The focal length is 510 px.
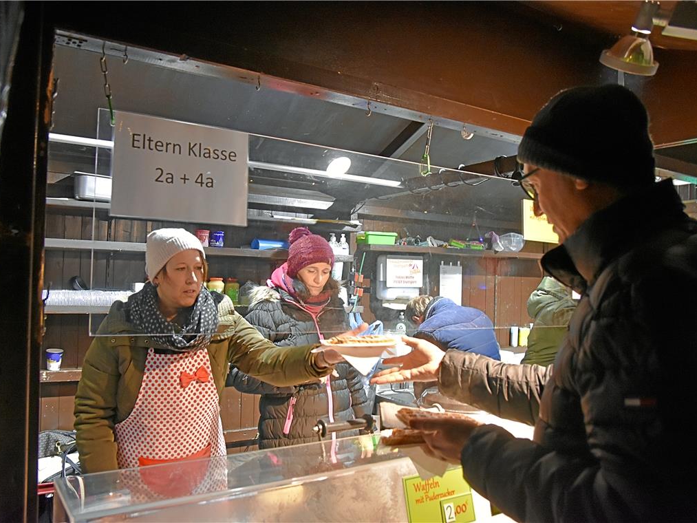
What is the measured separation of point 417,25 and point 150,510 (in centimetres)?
127

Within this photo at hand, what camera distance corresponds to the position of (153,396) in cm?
138

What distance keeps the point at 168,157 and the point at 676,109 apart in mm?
1748

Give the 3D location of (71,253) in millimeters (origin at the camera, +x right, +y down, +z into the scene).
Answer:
(-551, -16, 999)

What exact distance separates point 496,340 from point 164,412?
141 centimetres

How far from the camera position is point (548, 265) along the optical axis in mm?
955

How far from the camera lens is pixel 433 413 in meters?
1.01

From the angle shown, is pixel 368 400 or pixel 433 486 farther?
pixel 368 400

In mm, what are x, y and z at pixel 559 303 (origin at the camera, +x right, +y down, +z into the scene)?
(724, 145, 1761)

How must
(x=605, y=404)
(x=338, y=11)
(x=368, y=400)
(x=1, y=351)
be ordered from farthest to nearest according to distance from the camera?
(x=368, y=400), (x=338, y=11), (x=1, y=351), (x=605, y=404)

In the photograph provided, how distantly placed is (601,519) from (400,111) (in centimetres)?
103

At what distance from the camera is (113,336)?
1280 millimetres

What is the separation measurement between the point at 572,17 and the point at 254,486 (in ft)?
5.21

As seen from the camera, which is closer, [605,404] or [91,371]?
[605,404]

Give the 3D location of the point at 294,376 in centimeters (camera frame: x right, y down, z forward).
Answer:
(-15, 32, 141)

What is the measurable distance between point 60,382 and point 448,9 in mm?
2931

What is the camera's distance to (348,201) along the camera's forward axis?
1416mm

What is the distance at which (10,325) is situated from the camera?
31.6 inches

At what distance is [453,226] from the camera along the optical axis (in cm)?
168

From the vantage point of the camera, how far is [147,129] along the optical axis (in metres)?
1.05

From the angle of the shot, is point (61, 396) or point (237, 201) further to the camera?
point (61, 396)

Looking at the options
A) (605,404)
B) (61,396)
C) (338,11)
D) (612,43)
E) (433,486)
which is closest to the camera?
(605,404)

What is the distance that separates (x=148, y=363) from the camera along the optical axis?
1.37 meters
